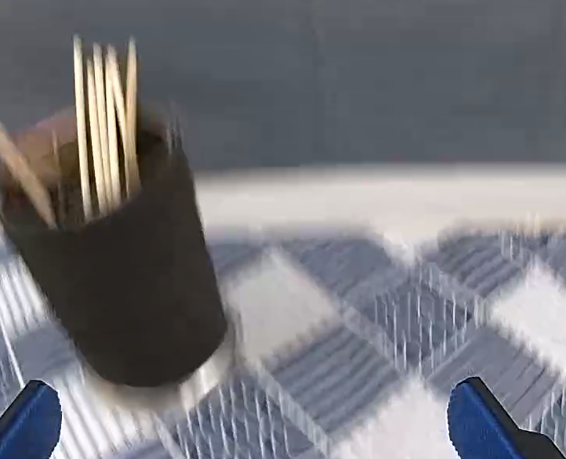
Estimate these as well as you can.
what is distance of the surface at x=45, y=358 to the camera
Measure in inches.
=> 12.8 inches.
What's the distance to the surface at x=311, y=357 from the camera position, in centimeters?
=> 31.3 centimeters.
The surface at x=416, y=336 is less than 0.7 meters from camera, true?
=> Yes.
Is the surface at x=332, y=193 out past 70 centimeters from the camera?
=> No.
